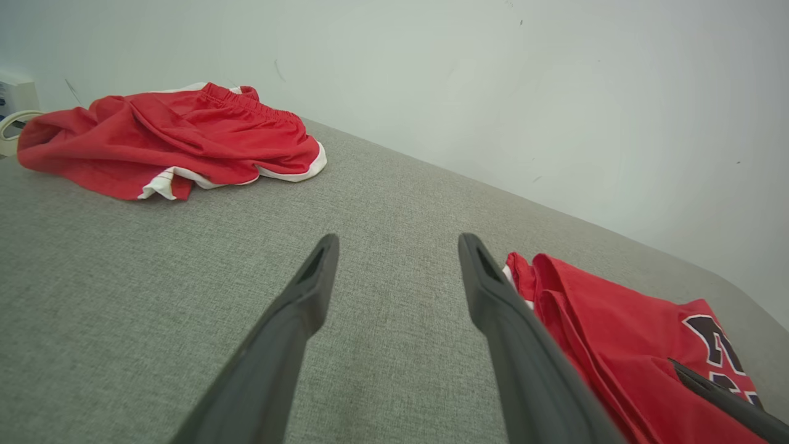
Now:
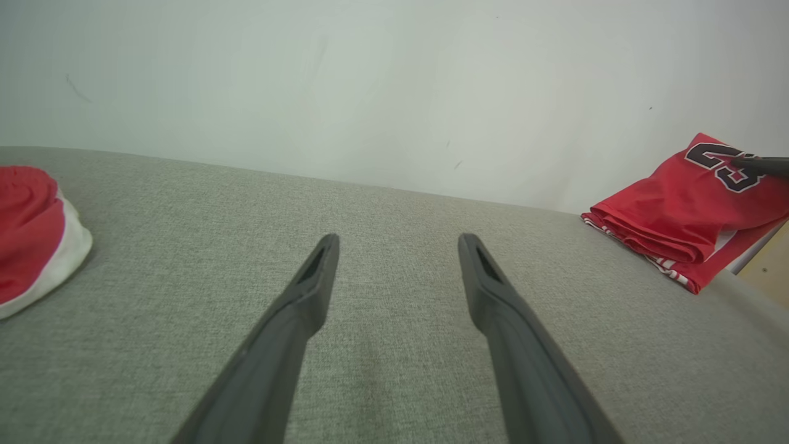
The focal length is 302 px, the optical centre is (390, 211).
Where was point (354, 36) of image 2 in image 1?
[477, 60]
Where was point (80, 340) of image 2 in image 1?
[328, 200]
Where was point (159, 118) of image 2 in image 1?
[325, 100]
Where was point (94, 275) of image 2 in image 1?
[326, 176]
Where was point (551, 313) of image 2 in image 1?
hidden
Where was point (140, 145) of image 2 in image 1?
[307, 116]
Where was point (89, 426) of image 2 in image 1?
[340, 232]
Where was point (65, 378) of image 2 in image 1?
[326, 213]
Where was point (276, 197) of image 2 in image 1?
[408, 164]
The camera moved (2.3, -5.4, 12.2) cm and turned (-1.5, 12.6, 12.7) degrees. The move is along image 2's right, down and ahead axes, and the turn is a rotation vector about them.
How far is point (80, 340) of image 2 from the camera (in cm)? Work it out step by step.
Match in image 1: (328, 200)
Lens distortion: too large to triangulate
Depth ≈ 12.4 cm
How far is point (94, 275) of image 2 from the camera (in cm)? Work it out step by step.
Match in image 1: (326, 176)
Lens distortion: too large to triangulate
Depth ≈ 15.2 cm
